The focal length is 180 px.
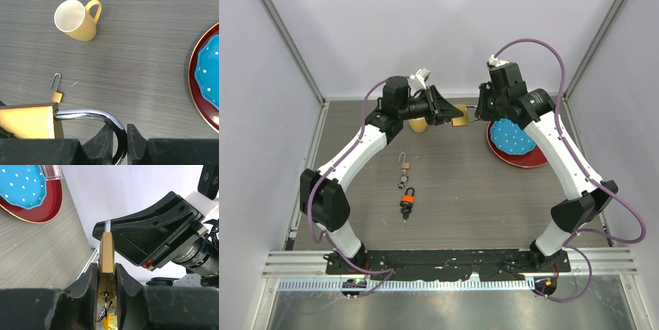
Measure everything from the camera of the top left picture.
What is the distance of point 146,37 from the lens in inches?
17.06

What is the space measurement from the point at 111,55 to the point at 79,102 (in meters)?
0.16

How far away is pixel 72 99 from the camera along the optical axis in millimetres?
504

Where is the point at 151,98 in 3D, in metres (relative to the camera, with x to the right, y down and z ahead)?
(0.106, 0.039, 0.438)

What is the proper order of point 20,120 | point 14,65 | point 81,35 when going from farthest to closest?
point 14,65 → point 81,35 → point 20,120

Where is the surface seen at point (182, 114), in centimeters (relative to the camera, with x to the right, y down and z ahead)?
(17.7, 7.8, 41.8)

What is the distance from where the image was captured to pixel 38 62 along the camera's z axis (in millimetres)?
531

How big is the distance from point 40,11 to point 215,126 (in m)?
0.55

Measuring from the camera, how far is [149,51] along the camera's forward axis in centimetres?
43.2

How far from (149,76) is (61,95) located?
0.814ft

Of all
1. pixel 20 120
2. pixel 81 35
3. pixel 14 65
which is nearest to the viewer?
pixel 20 120

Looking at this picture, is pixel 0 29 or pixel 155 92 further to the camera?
pixel 0 29

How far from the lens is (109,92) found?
0.47 meters

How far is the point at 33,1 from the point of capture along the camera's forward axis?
1.725ft

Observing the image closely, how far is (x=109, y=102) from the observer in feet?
1.55

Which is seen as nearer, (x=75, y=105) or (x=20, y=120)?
(x=20, y=120)

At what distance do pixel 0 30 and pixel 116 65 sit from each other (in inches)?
15.48

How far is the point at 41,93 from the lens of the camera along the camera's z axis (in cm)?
53.4

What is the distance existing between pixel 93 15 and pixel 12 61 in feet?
0.96

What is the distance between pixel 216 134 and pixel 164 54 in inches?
8.82

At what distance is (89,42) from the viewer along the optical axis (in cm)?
48.0

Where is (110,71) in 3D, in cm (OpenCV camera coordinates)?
(0.2, -2.8, 46.6)
